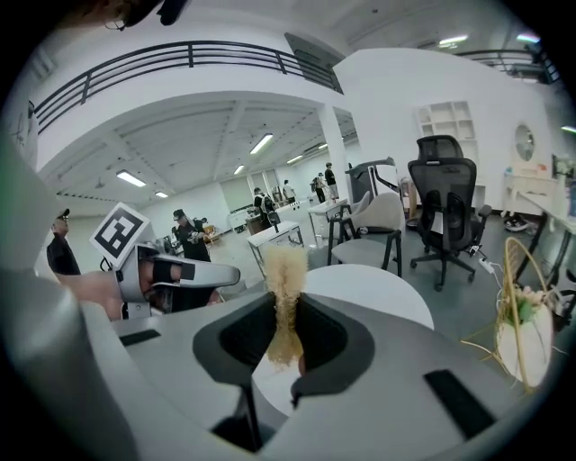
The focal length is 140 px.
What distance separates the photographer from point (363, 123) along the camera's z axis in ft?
7.45

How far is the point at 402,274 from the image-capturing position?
1070 mm

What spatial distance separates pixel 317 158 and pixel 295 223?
4.57 metres

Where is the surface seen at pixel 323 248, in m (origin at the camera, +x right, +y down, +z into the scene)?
(0.521, 0.338, 2.000)

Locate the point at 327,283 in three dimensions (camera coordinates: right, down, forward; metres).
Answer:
(0.138, 0.206, 0.462)

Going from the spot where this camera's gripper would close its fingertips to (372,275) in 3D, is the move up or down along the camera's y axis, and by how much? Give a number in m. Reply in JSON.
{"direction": "down", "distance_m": 0.118}

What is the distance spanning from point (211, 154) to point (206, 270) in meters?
4.25

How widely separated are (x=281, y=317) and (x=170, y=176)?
16.545 feet

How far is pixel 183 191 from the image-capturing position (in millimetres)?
4535

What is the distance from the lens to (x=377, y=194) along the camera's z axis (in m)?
1.69

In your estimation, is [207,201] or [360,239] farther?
[207,201]

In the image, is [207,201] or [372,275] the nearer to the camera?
[372,275]

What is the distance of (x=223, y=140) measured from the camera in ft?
8.71

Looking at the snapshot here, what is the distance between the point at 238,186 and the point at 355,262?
5.34m

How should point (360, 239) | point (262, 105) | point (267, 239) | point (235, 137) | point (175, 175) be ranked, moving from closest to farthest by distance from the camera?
point (360, 239) < point (267, 239) < point (262, 105) < point (235, 137) < point (175, 175)

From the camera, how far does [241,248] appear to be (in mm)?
3721

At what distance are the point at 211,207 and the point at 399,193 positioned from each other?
5.95 meters

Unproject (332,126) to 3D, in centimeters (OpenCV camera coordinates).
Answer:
(80.8, -186.1, 212.3)

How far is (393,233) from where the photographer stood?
2.191 ft

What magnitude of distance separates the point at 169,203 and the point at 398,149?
23.804 ft

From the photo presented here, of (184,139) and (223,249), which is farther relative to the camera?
(223,249)

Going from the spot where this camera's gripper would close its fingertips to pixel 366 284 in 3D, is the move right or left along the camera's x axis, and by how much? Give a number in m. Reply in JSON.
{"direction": "right", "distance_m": 0.261}

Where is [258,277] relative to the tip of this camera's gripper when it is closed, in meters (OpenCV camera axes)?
(-0.524, 0.845, 2.159)

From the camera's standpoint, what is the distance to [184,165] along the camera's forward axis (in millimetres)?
3069

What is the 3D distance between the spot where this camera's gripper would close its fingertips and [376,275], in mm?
446

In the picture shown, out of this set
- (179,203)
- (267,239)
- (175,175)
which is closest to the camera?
(267,239)

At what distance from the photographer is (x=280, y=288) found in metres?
0.10
